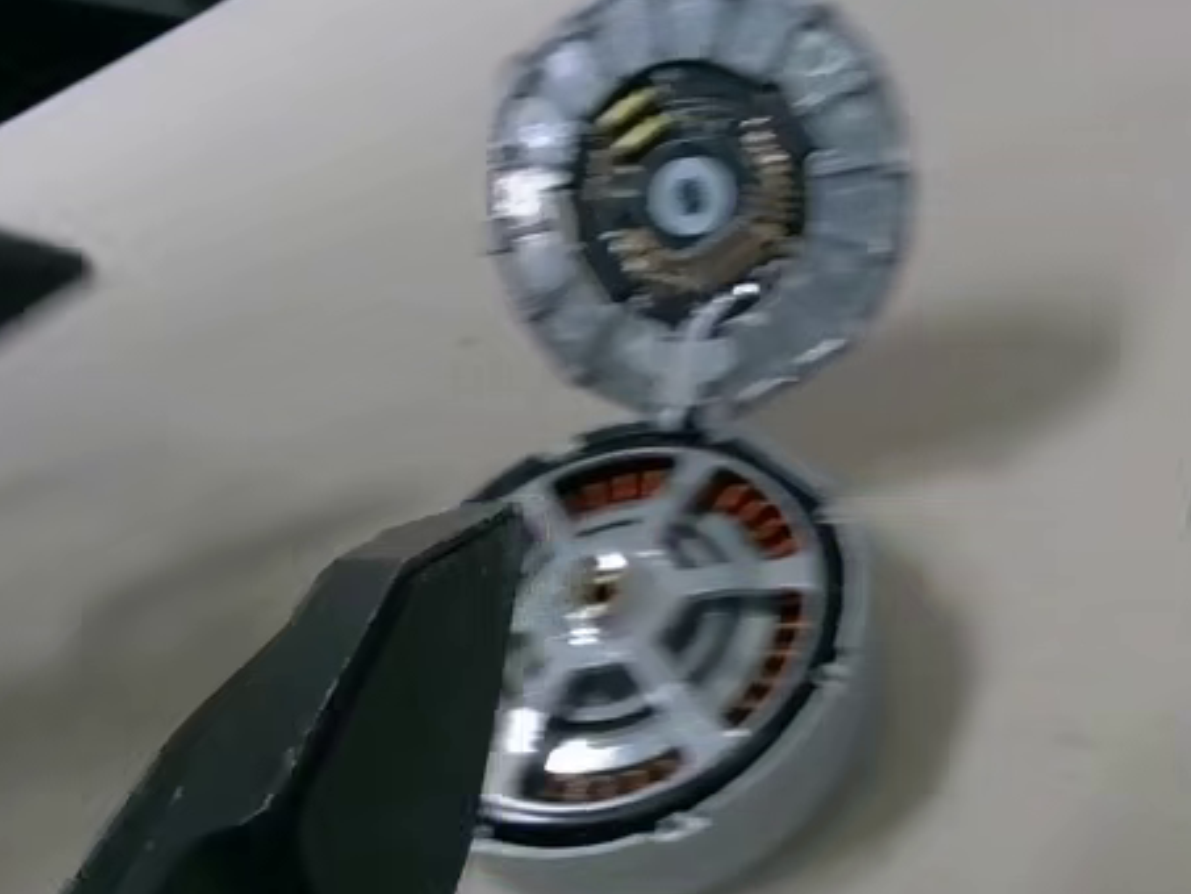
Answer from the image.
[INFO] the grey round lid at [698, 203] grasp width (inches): 3.5
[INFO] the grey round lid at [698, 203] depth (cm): 21.2
